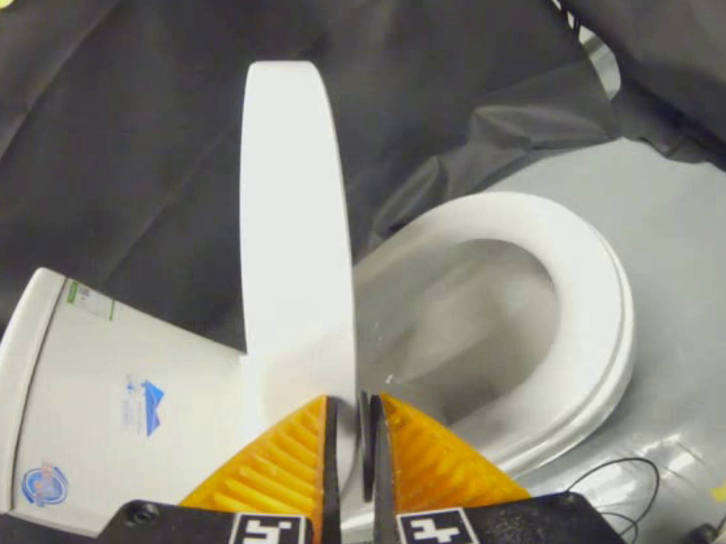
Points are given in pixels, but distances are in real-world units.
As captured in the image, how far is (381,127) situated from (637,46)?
2.117 feet

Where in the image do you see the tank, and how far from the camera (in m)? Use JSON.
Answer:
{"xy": [92, 410], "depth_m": 0.366}

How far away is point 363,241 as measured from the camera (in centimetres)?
117.6

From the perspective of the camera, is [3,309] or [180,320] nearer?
[3,309]

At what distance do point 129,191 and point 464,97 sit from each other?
2.807 feet

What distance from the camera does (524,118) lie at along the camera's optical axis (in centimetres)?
96.8

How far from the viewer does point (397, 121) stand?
977 mm

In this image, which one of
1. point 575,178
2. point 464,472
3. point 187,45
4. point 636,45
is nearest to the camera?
point 464,472

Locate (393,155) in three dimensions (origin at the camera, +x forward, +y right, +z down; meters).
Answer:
(1.037, 0.080, -0.339)

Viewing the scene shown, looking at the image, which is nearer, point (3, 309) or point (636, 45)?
point (636, 45)

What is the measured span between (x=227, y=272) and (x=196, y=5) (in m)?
0.77

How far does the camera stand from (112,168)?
0.77m

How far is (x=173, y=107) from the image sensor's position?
2.463ft

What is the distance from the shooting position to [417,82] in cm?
91.9

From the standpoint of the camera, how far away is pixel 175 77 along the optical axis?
707 millimetres

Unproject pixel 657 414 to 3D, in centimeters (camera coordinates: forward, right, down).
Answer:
(53.5, 49.2, 29.0)

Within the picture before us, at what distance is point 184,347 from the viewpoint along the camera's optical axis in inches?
21.19

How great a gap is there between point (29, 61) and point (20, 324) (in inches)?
23.70

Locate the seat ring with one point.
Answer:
[562,332]
